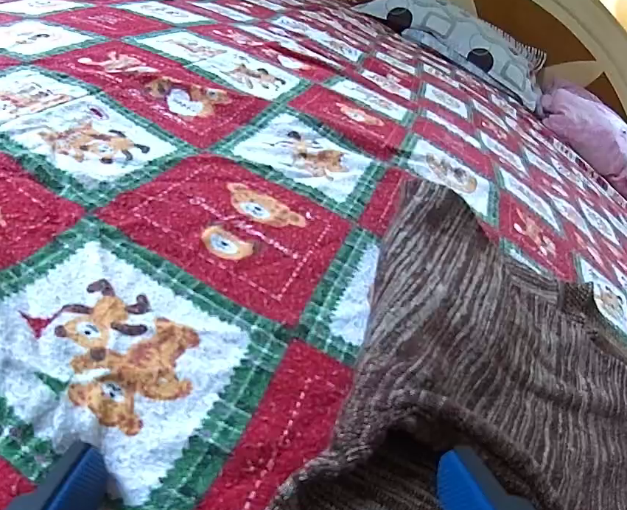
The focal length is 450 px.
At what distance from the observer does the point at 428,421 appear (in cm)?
12.4

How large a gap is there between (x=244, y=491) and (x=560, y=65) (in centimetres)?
174.1

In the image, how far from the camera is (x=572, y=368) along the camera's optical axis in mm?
218

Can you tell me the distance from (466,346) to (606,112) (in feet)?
4.720

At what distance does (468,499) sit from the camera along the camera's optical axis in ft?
0.295

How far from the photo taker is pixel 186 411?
0.119 meters

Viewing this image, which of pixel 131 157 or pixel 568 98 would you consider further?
pixel 568 98

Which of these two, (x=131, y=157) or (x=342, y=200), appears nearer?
(x=131, y=157)

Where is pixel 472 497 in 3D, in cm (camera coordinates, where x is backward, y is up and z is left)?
(-8.8, -5.4, -3.8)

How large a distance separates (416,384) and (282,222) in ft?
0.350

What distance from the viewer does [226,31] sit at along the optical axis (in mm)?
448

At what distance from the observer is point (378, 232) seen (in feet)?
0.797

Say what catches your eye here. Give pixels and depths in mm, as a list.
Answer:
- patterned grey pillow (459, 38): 1209 mm
- pink pillow (614, 149): 1103 mm
- brown striped knit garment (503, 355): 181 mm

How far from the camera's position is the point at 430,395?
4.97 inches

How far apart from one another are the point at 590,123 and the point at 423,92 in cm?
83.3

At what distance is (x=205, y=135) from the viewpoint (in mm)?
253

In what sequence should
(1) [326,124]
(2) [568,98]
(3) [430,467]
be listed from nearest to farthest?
(3) [430,467] → (1) [326,124] → (2) [568,98]

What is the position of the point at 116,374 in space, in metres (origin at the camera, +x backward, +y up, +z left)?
(-0.118, -0.033, 0.057)
